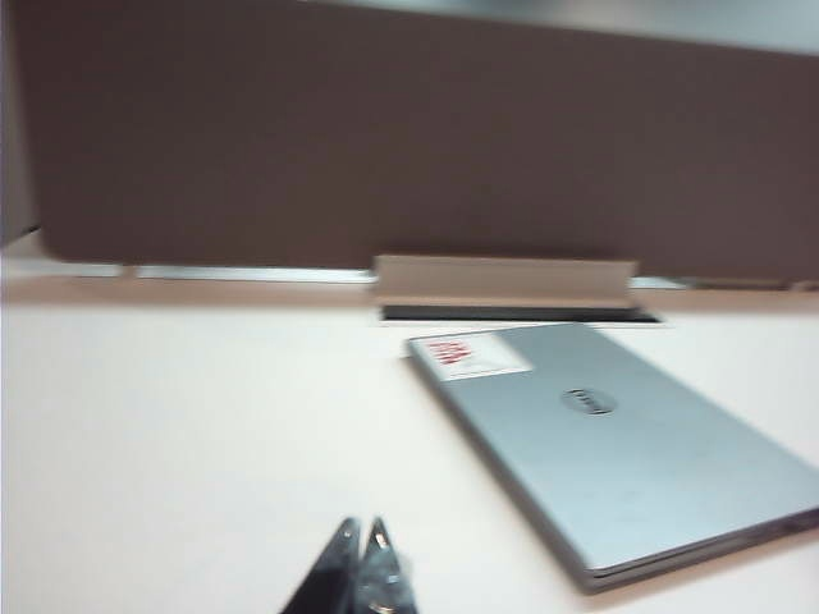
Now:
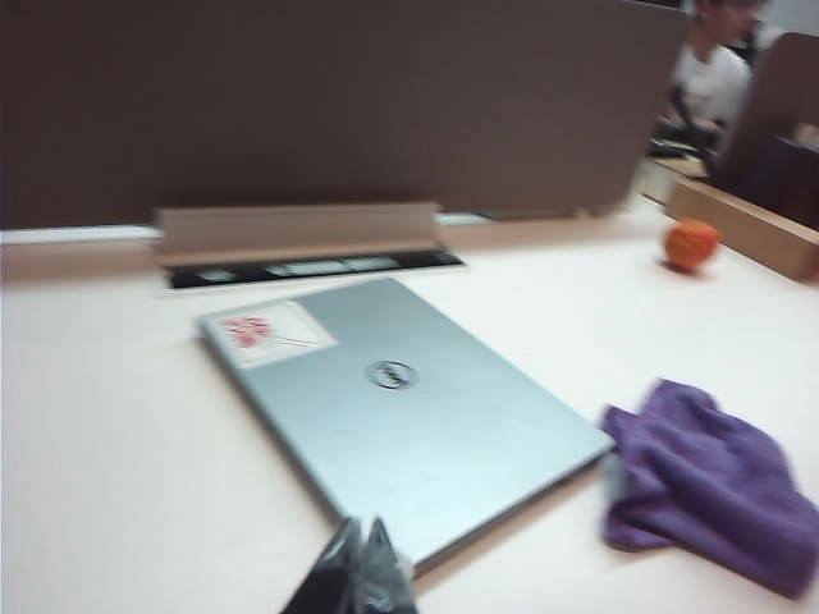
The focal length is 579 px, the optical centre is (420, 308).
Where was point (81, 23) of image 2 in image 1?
[340, 99]
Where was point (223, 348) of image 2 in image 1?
[428, 364]
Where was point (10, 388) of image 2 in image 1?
[259, 377]
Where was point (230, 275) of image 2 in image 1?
[436, 314]
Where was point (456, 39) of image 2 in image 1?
[661, 102]
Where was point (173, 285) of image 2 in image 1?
[385, 318]
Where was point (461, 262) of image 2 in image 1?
[658, 321]
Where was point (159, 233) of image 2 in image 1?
[375, 278]
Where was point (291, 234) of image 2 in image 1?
[488, 284]
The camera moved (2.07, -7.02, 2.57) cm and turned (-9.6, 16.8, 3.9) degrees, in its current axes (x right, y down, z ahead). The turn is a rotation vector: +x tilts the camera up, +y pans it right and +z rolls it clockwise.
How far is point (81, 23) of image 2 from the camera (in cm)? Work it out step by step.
Same point in image 1: (340, 99)
Lens distortion: small
Corrected for the turn = (340, 99) rotated by (9.6, -16.8, -3.9) degrees = (117, -34)
Shift in y = -34 − 23 = -57 px
Pixels from centre = -34 − 308 = -342 px
Depth = (focal length × move down − pixels from centre × move ahead) ÷ shift = (579 × (-7.02) − (-342) × 2.57) ÷ (-57) = (-4064.58 − (-878.94)) ÷ (-57) = -3185.64 ÷ (-57) = 55.9 cm
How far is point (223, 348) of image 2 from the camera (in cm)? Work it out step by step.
Same point in image 1: (428, 364)
Lens distortion: small
Corrected for the turn = (428, 364) rotated by (9.6, -16.8, -3.9) degrees = (254, 272)
Shift in y = 272 − 348 = -76 px
Pixels from centre = 272 − 308 = -36 px
Depth = (focal length × move down − pixels from centre × move ahead) ÷ shift = (579 × (-7.02) − (-36) × 2.57) ÷ (-76) = (-4064.58 − (-92.52)) ÷ (-76) = -3972.06 ÷ (-76) = 52.3 cm
